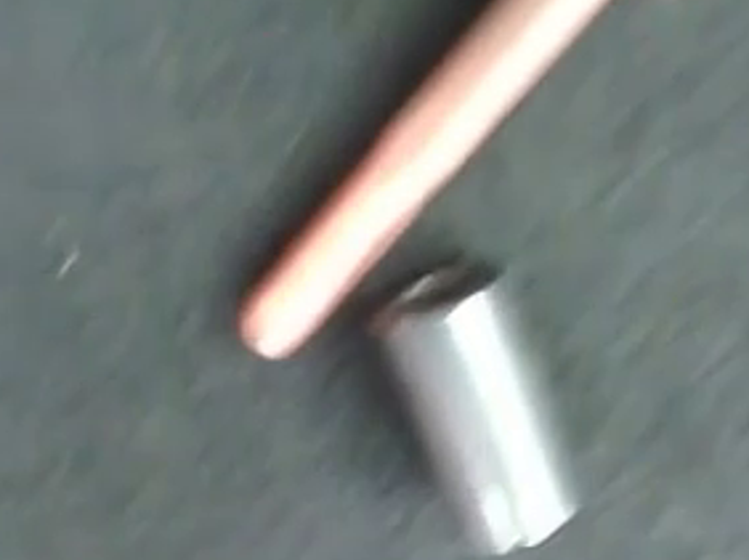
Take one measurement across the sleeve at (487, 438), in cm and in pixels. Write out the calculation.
Real size ≈ 4.2 cm
Edge pixels: (425, 272), (528, 545)
Apparent size = √((528 - 425)² + (545 - 272)²) = 292 px
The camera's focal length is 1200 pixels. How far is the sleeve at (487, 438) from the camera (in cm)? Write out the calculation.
Depth = focal length · real size / apparent size = 1200 · 4.2 / 292 = 17.3 cm
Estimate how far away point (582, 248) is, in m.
0.172
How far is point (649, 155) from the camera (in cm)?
16.7
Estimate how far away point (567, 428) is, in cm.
18.3
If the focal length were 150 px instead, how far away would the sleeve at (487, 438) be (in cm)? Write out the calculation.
Depth = focal length · real size / apparent size = 150 · 4.2 / 292 = 2.2 cm
